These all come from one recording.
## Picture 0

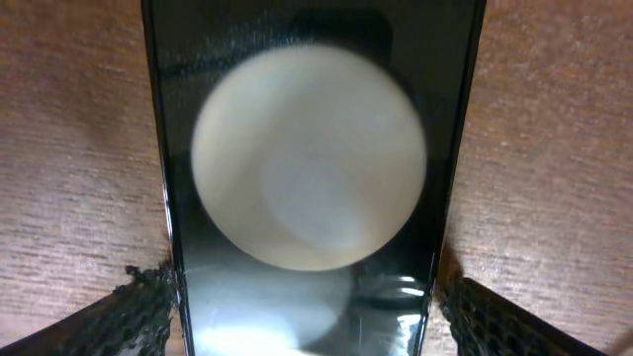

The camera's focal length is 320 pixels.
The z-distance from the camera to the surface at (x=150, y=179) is 8.8 centimeters.
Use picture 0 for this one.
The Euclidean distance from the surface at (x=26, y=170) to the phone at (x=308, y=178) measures 7.8 centimeters.
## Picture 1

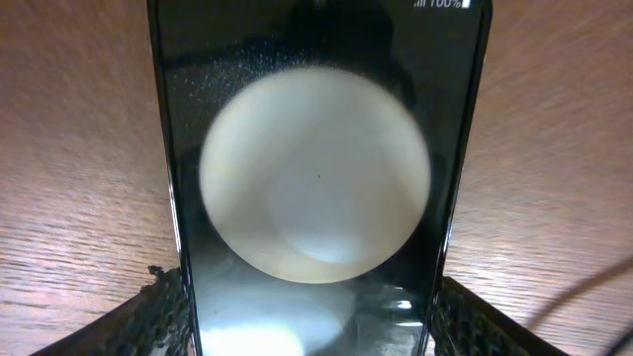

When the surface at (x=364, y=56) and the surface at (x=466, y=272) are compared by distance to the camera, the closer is the surface at (x=364, y=56).
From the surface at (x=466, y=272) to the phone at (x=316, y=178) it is 8.7 centimeters.
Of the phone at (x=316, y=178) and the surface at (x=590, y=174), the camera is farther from the surface at (x=590, y=174).
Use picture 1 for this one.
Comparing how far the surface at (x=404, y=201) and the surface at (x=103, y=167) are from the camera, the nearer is the surface at (x=404, y=201).
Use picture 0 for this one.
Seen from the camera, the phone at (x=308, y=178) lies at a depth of 8.4 centimeters.
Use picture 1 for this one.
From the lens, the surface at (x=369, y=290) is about 8.8 centimeters away.
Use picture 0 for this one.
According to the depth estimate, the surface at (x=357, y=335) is 10.1 centimeters from the camera.
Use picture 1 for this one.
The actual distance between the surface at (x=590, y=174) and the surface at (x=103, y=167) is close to 17.6 centimeters.
